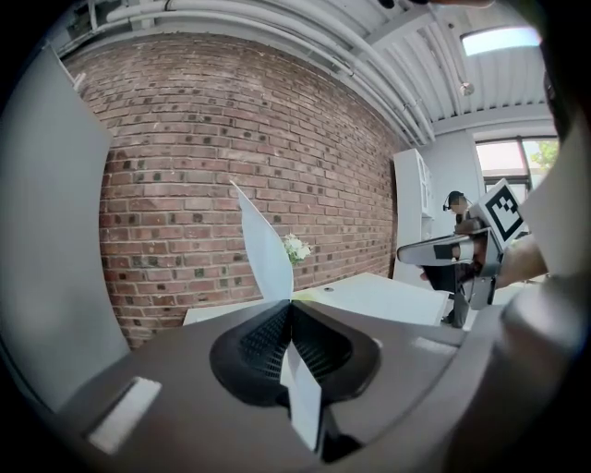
<question>Find the distance between the surface at (176, 296) and the camera.</question>
<answer>~47.0 cm</answer>
<question>In three-dimensional space, how far apart are the surface at (307, 282) and the surface at (176, 296)?</question>
<answer>~67.8 cm</answer>
<question>depth of the surface at (375, 304)</question>
<answer>~59.4 cm</answer>
<question>Which is closer to where the photo was taken from, the surface at (225, 259) or the surface at (387, 148)?</question>
<answer>the surface at (225, 259)</answer>
<question>Distance from camera: which is greater, the surface at (334, 239) or the surface at (380, 306)?</question>
<answer>the surface at (334, 239)</answer>
<question>Distance of the surface at (307, 282) from camera < 110 cm? (yes/no)</question>
<answer>yes</answer>
